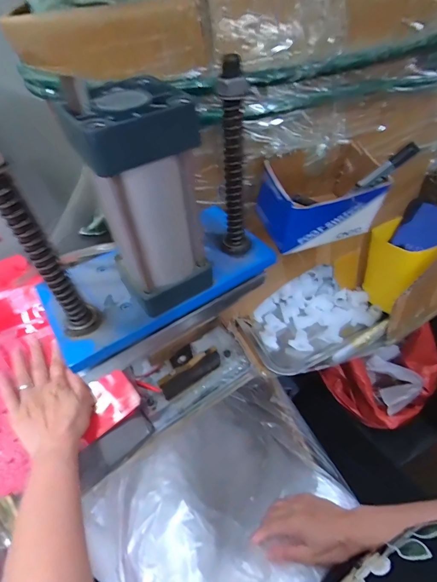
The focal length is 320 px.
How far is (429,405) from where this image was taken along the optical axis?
4.185 ft

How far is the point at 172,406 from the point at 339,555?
0.936ft

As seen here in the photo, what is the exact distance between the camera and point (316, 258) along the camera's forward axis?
0.509 metres

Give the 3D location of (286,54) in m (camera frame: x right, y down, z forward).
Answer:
(0.067, -0.234, 0.317)

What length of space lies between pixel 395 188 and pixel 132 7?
17.84 inches

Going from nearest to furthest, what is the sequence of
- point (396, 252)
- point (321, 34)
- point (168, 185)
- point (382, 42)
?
point (168, 185), point (321, 34), point (382, 42), point (396, 252)

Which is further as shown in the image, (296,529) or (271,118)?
(296,529)

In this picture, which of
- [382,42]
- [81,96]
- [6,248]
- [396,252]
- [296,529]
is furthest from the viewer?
[6,248]

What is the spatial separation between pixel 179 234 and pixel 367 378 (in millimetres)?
854

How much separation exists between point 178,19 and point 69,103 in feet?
0.535

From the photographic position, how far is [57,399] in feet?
1.377

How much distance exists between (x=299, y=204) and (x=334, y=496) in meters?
0.444

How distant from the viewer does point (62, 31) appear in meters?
0.342

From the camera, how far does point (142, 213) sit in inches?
9.47

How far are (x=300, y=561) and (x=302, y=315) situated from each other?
13.55 inches

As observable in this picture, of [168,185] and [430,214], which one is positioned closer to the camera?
[168,185]

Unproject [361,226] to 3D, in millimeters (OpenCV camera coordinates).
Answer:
(173, -79, 387)

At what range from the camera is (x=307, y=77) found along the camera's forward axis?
0.326 meters

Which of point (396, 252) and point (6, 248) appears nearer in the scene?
point (396, 252)

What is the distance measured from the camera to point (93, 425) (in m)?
0.439

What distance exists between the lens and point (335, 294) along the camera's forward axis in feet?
1.864

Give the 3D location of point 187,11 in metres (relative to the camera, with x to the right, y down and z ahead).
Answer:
(-0.027, -0.246, 0.282)

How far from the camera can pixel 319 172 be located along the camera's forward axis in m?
0.396
